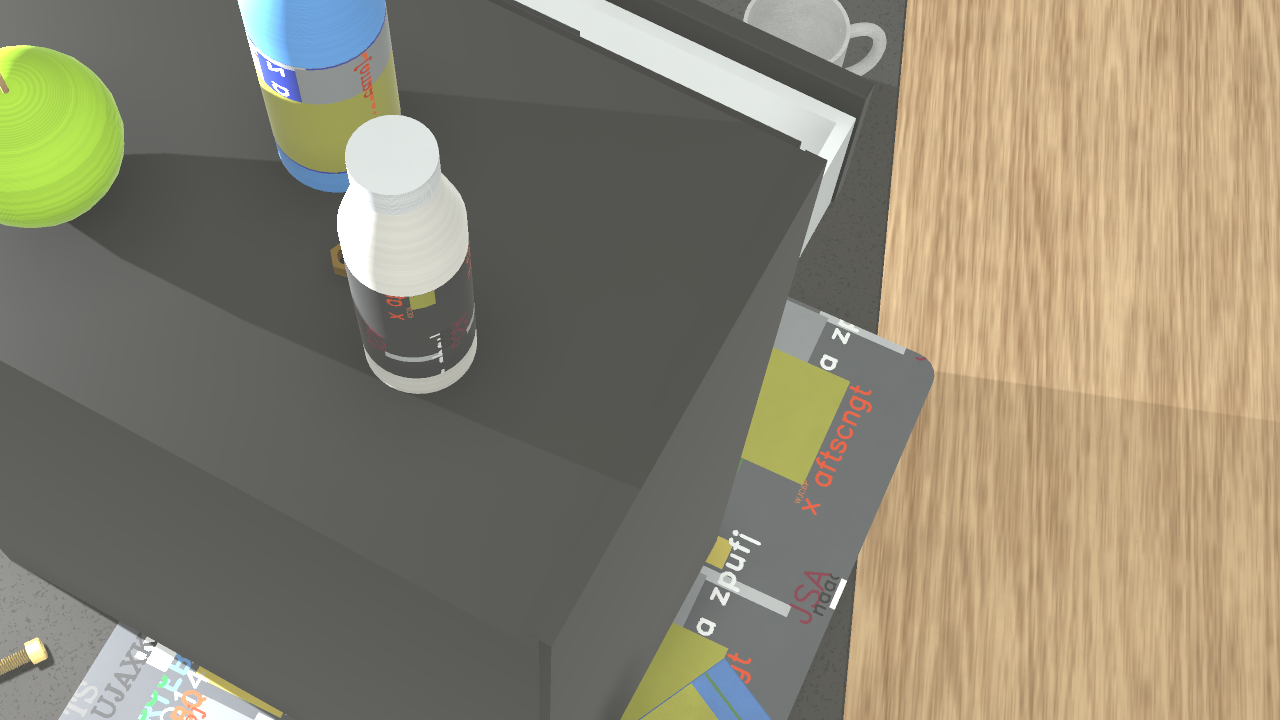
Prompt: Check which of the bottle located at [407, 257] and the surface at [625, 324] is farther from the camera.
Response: the surface at [625, 324]

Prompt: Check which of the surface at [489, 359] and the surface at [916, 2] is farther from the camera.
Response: the surface at [916, 2]

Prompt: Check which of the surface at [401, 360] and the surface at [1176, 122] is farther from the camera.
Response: the surface at [1176, 122]

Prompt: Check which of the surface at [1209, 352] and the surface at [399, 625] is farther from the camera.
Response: the surface at [1209, 352]

